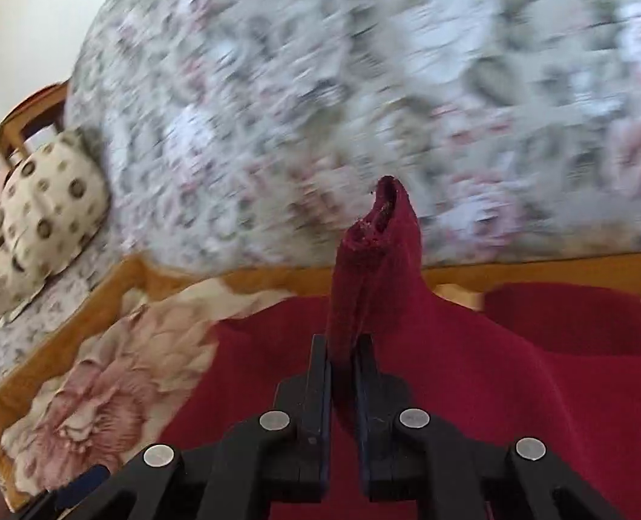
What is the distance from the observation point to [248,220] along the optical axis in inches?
17.74

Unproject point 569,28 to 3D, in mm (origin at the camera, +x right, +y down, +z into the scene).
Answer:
(202, -189, 210)

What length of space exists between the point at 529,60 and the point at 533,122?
2.15 inches

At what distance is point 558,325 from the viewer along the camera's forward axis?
232 millimetres

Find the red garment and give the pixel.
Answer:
(603, 396)

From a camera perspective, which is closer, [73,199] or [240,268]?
[240,268]

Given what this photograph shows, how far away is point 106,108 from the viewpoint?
56.0 cm

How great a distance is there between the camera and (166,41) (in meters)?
0.431

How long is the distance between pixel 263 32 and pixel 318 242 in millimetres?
249

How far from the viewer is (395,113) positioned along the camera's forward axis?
31.7 cm

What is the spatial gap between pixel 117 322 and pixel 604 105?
0.706m

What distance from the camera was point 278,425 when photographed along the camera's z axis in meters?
0.079

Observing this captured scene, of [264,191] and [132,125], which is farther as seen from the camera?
[132,125]

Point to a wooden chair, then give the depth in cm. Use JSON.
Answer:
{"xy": [28, 118], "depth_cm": 89.8}

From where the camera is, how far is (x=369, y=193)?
351 millimetres

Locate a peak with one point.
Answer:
(379, 245)

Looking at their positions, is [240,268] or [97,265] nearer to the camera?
[240,268]

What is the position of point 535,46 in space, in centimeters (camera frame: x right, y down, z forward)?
(17.6, -17.6, 23.3)

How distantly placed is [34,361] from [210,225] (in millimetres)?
408

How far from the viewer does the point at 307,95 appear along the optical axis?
36.4cm
